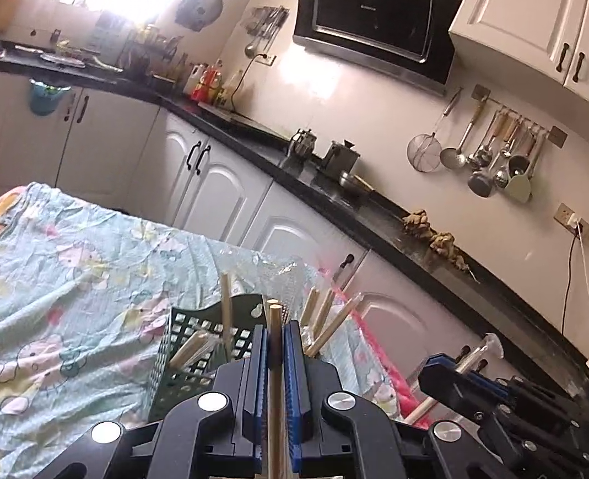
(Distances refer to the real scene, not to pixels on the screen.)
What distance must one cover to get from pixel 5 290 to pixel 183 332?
0.873ft

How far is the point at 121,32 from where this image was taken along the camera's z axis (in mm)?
1502

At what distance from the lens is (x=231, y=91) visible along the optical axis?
1.832 m

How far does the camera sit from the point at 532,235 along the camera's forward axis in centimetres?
107.6

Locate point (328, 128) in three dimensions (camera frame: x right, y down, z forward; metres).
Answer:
(0.168, -0.541, 1.597)

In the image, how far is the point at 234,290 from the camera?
62.4 centimetres

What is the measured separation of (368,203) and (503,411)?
1200 millimetres

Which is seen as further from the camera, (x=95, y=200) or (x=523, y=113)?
(x=95, y=200)

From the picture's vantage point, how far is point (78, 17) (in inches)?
50.07

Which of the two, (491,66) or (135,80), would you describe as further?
(135,80)

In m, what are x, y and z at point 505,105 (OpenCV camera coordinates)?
(0.873, -0.558, 1.121)

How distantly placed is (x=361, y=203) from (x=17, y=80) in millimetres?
1415

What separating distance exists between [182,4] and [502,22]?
5.759 ft

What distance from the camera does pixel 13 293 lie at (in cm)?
33.1

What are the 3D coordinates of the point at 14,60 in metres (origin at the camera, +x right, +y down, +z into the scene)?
(-1.070, -0.727, 0.843)

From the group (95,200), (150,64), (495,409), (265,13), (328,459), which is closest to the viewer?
(328,459)

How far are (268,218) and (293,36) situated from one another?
46.02 inches

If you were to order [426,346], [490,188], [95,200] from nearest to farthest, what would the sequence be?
[426,346] < [490,188] < [95,200]

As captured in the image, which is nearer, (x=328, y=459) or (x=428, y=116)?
(x=328, y=459)

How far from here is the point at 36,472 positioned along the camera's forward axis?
17.9cm

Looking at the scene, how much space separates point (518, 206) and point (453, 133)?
400 mm

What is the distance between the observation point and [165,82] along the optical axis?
5.346 feet

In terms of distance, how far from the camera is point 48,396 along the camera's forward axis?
256 mm
